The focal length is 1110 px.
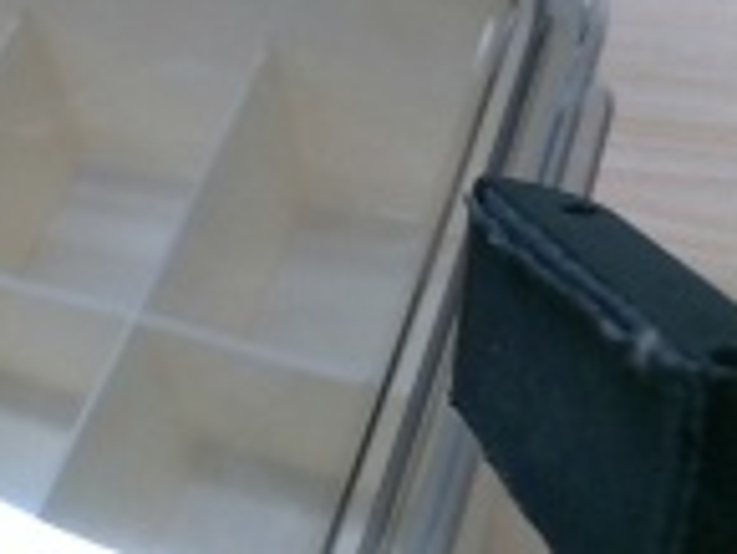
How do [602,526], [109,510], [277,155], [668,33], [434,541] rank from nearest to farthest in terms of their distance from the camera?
[602,526] → [434,541] → [109,510] → [277,155] → [668,33]

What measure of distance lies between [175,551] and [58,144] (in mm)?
96

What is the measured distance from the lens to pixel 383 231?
0.241m

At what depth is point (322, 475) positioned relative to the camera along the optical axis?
8.36 inches

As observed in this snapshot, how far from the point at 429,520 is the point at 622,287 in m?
0.047

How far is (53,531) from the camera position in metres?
0.174

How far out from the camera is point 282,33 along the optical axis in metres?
0.207

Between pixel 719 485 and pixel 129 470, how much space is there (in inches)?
5.34

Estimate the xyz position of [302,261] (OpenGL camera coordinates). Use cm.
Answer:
(-1.4, 0.3, -24.1)

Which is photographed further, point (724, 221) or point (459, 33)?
point (724, 221)

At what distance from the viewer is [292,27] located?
0.205m

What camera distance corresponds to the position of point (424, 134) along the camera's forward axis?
8.52 inches

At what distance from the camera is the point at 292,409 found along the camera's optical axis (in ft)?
0.630

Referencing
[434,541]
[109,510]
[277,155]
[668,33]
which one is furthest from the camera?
[668,33]

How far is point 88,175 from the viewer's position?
258 mm

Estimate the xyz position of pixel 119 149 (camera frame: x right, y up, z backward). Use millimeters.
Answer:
(-57, 29, -251)

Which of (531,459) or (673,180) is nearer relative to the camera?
(531,459)

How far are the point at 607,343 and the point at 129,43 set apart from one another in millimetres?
164

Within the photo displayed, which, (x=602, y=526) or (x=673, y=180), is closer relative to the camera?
(x=602, y=526)

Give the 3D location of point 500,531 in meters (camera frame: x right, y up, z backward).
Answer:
(0.021, -0.044, -0.208)

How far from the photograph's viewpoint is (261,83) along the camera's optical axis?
0.208m

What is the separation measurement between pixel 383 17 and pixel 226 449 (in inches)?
3.41

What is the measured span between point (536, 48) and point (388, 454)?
7.0 cm
